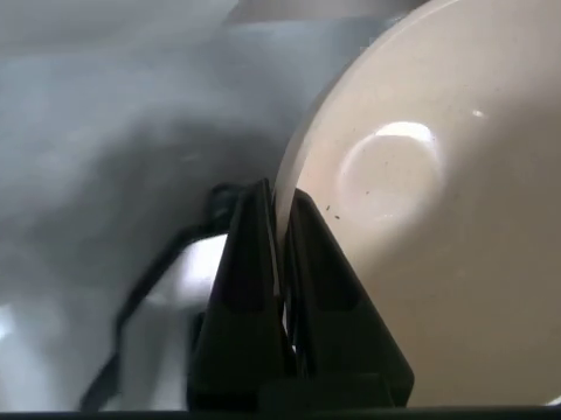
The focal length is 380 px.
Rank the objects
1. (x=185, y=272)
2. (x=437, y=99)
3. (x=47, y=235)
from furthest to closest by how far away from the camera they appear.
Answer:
(x=47, y=235) → (x=185, y=272) → (x=437, y=99)

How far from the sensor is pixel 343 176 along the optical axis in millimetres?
157

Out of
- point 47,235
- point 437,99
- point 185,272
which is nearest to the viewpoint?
point 437,99

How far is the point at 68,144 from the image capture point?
0.565m

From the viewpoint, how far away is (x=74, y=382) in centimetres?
71.8

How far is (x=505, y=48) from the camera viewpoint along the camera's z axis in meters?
0.135

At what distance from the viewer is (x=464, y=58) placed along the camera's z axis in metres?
0.137

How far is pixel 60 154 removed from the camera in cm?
56.6

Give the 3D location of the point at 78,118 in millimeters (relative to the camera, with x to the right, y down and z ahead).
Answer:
(-310, -141, 558)

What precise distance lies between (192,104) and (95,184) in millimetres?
207

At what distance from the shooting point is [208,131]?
0.634 meters

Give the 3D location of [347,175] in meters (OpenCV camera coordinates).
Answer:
(0.027, -0.014, 0.158)

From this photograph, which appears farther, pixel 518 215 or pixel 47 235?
pixel 47 235

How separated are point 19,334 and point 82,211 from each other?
26.7 cm

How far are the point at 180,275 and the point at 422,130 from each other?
35.5 cm

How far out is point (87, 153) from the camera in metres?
0.579

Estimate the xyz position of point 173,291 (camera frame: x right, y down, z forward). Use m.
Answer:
(-0.130, 0.099, 0.451)

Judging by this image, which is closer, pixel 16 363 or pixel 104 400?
pixel 104 400

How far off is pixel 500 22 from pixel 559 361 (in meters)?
0.120

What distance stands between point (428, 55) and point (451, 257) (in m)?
0.086

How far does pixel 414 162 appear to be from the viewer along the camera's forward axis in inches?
6.53

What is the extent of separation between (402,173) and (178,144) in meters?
0.519

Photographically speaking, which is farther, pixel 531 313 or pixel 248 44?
pixel 248 44
